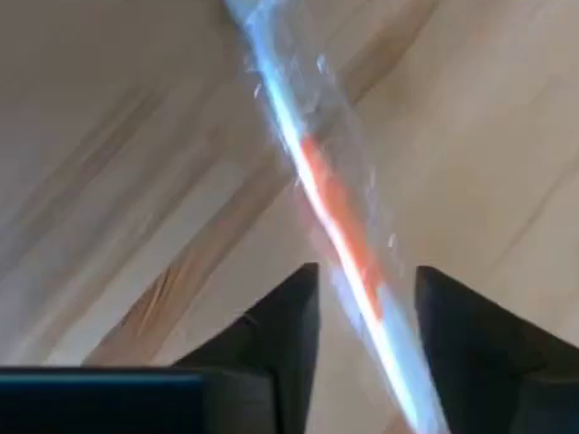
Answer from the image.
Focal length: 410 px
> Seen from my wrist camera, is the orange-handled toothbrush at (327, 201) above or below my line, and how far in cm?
1.6 centimeters up.
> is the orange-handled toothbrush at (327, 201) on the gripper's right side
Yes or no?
No.
